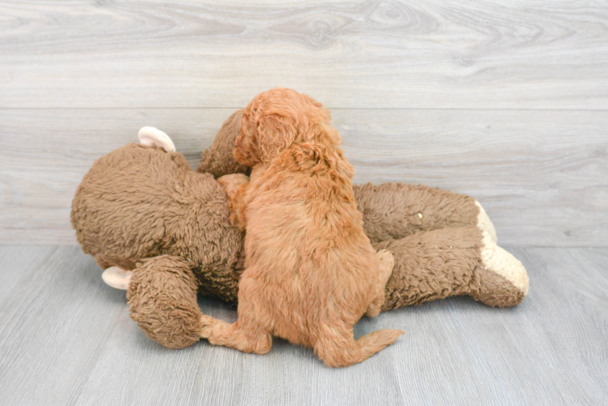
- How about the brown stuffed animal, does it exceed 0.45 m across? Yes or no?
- No
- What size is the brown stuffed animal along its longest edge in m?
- 0.580 m
